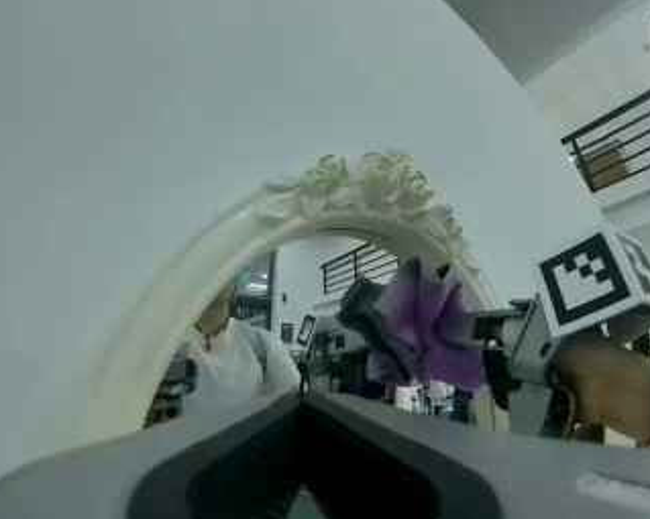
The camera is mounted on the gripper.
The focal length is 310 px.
<question>From this vantage point, how far off is the cloth @ (430, 328)? Use cm.</question>
<answer>approx. 31.4 centimeters</answer>
<question>distance camera the spot at (131, 322)
Use cm.</question>
<answer>approx. 18.5 centimeters</answer>
<question>the depth at the spot at (221, 237)? Use cm.</question>
<answer>approx. 23.2 centimeters</answer>
